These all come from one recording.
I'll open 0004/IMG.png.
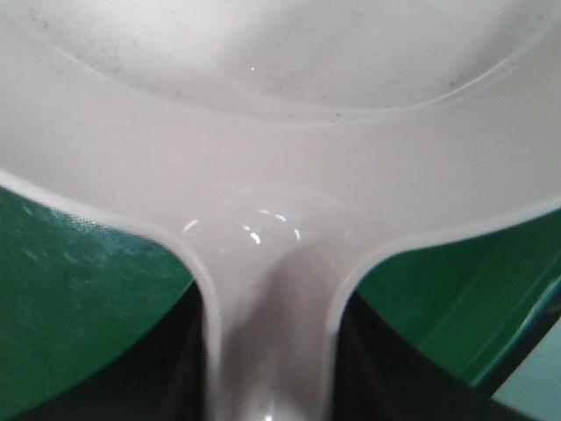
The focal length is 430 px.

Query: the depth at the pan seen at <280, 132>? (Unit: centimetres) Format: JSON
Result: {"answer_cm": 14.4}
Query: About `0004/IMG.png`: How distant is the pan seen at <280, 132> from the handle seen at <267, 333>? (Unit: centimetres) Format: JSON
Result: {"answer_cm": 7.0}
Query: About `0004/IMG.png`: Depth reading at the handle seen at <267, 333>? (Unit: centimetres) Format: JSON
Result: {"answer_cm": 9.7}
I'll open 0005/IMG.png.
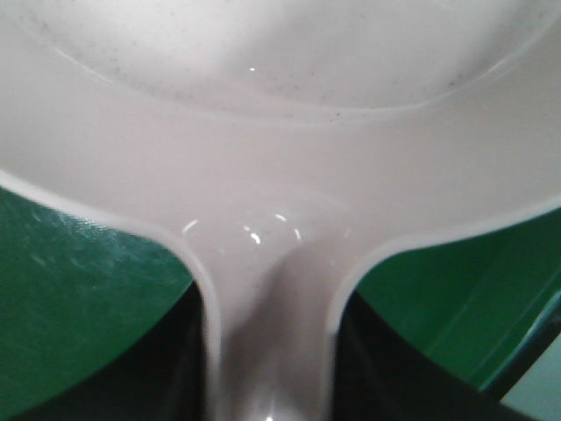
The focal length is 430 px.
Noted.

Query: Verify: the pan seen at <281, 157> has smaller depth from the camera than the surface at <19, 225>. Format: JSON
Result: {"answer": true}
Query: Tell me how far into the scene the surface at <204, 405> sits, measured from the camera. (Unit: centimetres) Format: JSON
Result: {"answer_cm": 8.9}
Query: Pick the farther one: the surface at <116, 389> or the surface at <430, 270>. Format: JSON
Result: {"answer": "surface at <430, 270>"}
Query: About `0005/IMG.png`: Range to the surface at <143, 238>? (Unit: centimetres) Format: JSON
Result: {"answer_cm": 16.4}
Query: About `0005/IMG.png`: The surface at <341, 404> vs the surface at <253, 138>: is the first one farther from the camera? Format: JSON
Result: {"answer": false}
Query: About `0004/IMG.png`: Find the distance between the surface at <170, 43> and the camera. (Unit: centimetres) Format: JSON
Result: {"answer_cm": 14.1}
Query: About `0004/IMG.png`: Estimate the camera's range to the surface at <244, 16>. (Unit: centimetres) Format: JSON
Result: {"answer_cm": 13.8}
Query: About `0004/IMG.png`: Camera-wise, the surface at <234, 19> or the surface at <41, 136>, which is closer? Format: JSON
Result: {"answer": "surface at <41, 136>"}
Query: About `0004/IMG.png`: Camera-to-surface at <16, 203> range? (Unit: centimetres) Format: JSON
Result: {"answer_cm": 16.2}
